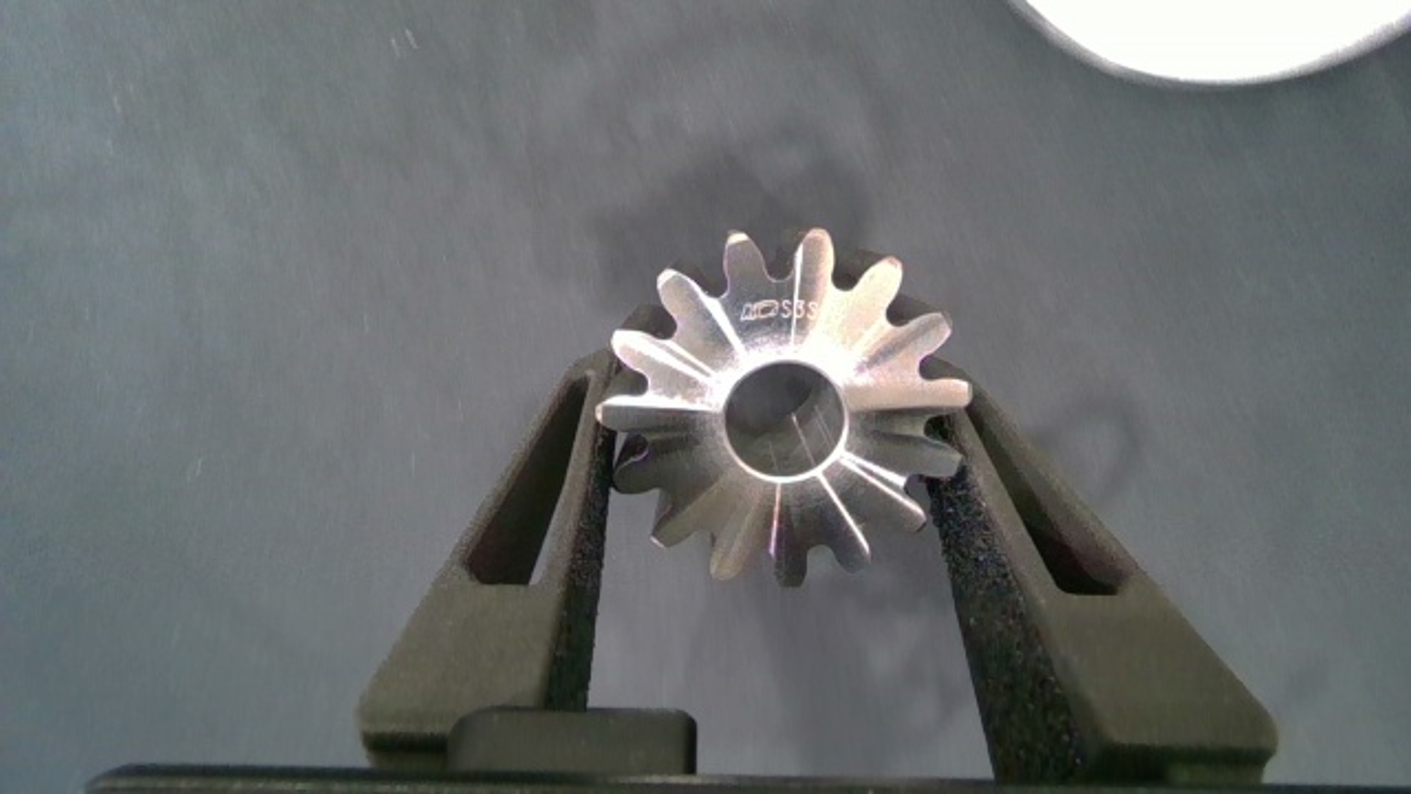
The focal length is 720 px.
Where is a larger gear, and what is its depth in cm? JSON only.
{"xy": [766, 459], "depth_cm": 10.1}
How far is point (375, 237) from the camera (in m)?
0.17
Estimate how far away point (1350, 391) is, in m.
0.18
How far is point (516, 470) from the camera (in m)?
0.09
